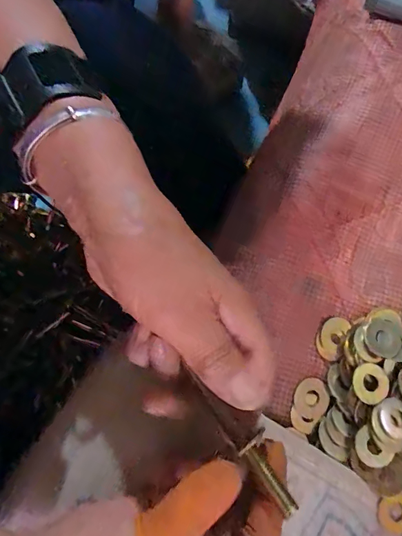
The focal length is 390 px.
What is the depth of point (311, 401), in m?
0.253
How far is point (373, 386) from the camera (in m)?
0.251
